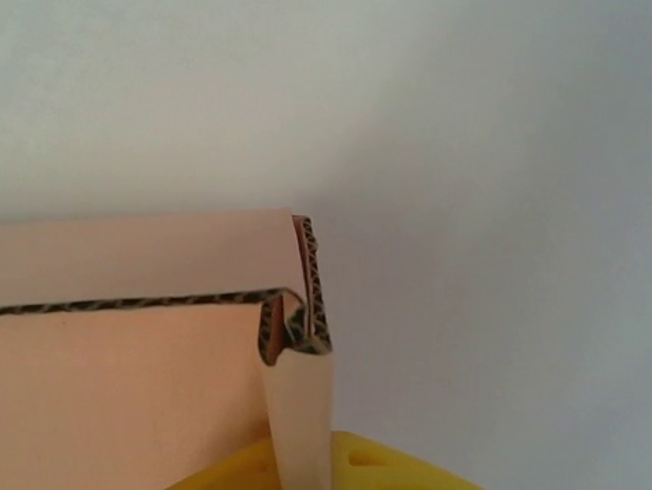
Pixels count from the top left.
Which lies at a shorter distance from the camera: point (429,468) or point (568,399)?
point (429,468)

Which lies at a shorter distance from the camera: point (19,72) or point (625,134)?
point (19,72)

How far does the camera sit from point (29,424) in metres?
approx. 0.106 m

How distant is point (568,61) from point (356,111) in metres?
approx. 0.043 m

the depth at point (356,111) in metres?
approx. 0.098 m

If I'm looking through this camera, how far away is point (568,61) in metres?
approx. 0.105 m

